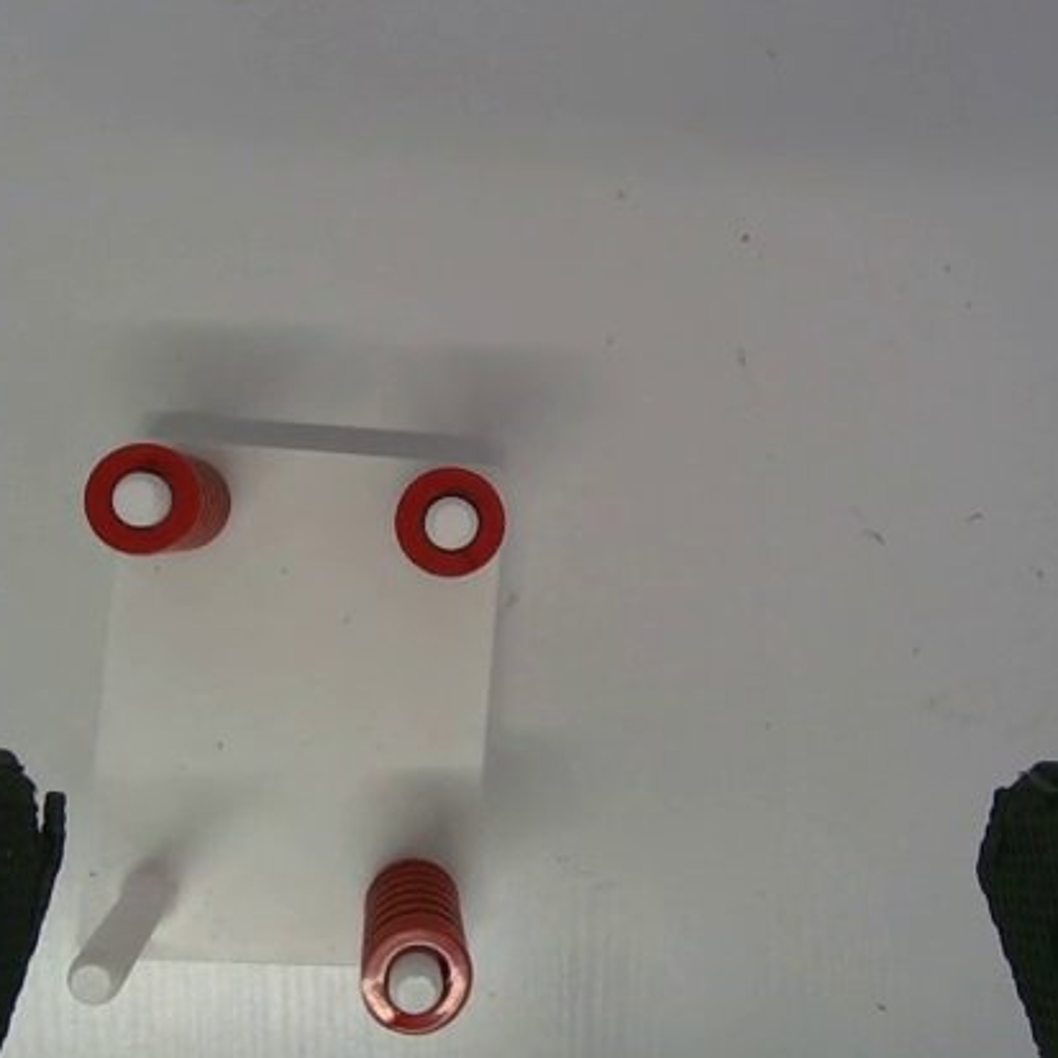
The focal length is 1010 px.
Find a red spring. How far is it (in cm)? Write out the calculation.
Location: (416, 961)
Endpoints: (365, 946), (464, 946)
Size in the image = 464 - 365 = 99 px
Actual size ~ 2.7 cm
Depth = focal length * actual size / size in the image = 1010 * 2.7 / 99 = 27.5 cm
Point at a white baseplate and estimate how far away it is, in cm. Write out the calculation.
Location: (298, 680)
Endpoints: (267, 963), (314, 452)
Size in the image = sqrt((314 - 267)**2 + (963 - 452)**2) = 513 px
Actual size ~ 15.9 cm
Depth = focal length * actual size / size in the image = 1010 * 15.9 / 513 = 31.3 cm
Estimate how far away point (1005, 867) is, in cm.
9.2
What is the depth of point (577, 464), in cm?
34.4
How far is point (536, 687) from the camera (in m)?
0.336
